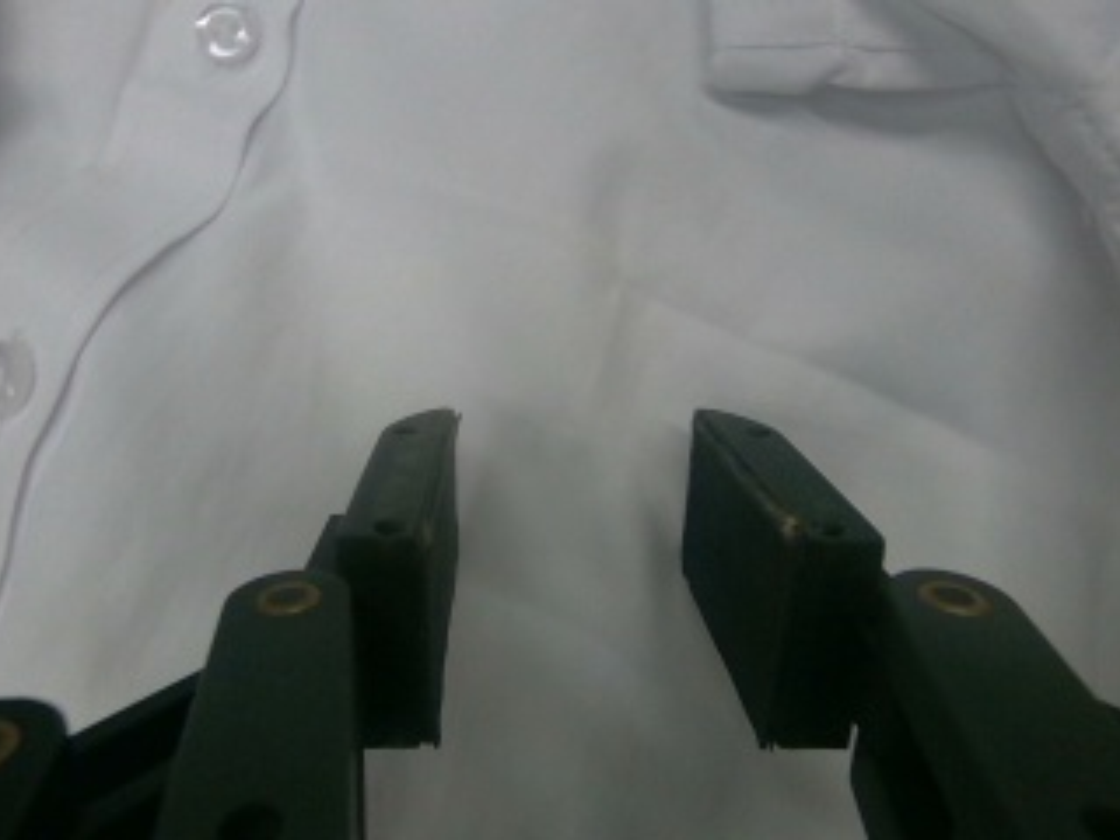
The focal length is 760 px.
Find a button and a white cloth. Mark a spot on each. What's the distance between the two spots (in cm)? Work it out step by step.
Button: at (5, 362), depth ≈ 12.0 cm
White cloth: at (495, 208), depth ≈ 11.2 cm
Difference across the image ≈ 8.1 cm
Depth difference = 12.0 − 11.2 = 0.8 cm
Straight-line distance = √(difference across the image² + depth difference²) = √(8.1² + 0.8²) = 8.1 cm
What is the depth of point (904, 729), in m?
0.064
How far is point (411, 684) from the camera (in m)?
0.074
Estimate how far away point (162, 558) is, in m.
0.110
